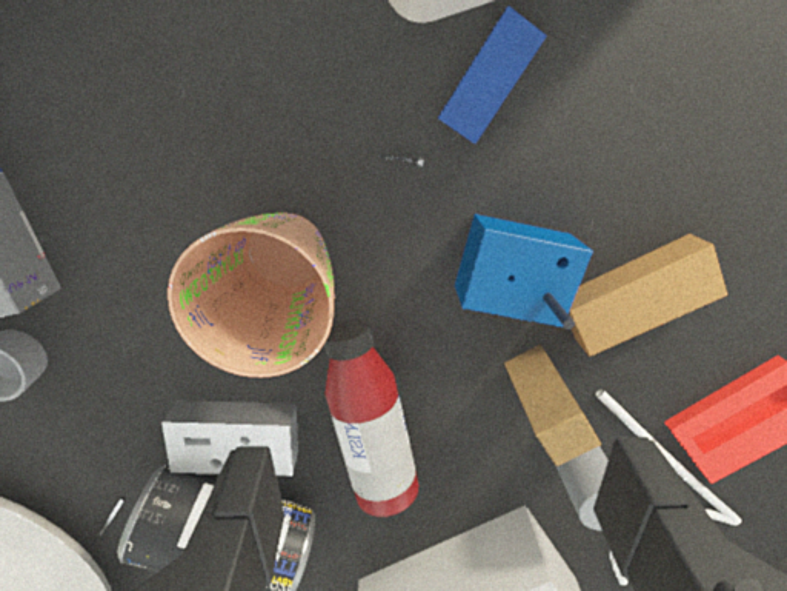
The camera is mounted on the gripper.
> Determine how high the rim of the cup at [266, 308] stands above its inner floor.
3.3 inches
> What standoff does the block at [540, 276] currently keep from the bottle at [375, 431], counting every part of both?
2.3 inches
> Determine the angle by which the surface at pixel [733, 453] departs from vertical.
90°
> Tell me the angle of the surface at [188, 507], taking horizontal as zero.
68°
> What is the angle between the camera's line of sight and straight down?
23°
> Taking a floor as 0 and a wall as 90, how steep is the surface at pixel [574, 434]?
0°
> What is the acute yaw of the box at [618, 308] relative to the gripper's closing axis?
27°
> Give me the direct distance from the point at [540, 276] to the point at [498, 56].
4.8 inches
